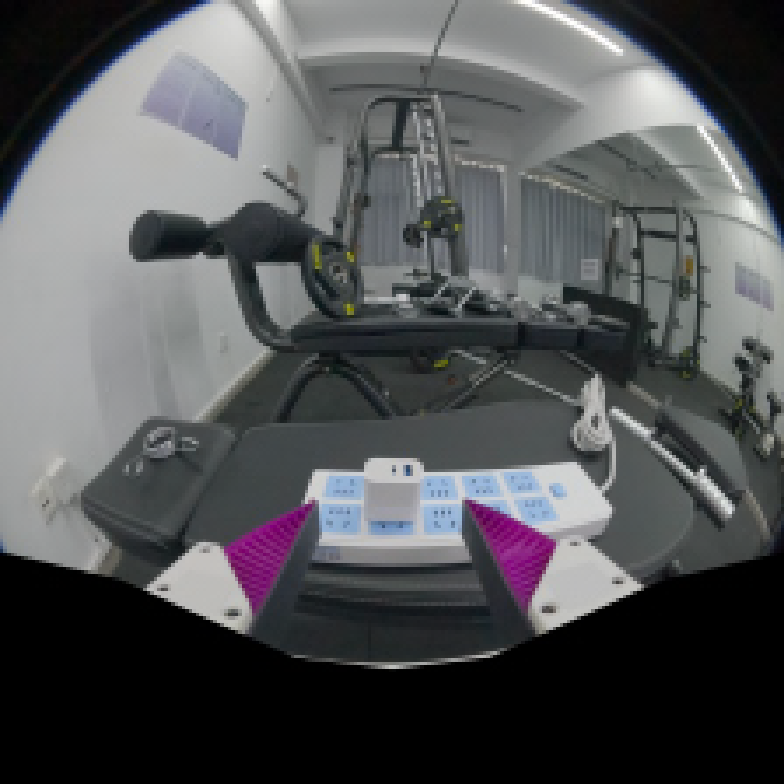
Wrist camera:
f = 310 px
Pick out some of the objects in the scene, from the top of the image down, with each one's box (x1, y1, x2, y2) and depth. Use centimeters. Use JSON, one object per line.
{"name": "gray curtain", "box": [360, 158, 508, 273], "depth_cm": 382.6}
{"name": "gray curtain", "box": [522, 178, 609, 287], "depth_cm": 405.4}
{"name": "black weight plate", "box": [420, 196, 466, 238], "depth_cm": 181.3}
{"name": "black weight bench", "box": [130, 203, 626, 424], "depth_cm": 52.3}
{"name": "black weight plate", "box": [301, 234, 364, 318], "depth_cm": 78.9}
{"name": "white coiled cable", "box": [570, 374, 616, 494], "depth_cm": 35.4}
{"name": "white charger", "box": [364, 458, 424, 528], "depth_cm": 22.1}
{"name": "white power strip", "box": [304, 462, 612, 567], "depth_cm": 24.9}

